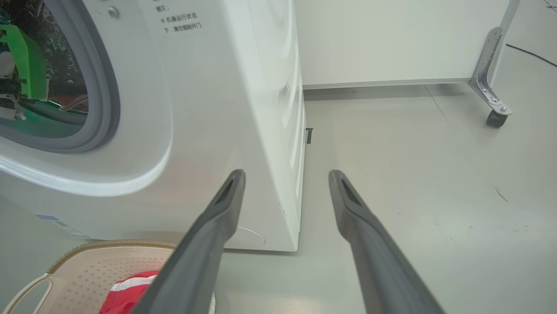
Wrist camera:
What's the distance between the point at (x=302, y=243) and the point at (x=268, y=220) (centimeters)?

16.4cm

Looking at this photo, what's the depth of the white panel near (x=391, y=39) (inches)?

25.5in

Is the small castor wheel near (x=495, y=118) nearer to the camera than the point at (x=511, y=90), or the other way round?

the small castor wheel near (x=495, y=118)

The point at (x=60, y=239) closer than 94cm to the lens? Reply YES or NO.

YES

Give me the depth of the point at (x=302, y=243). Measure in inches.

18.0in

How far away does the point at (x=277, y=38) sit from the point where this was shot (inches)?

11.0in

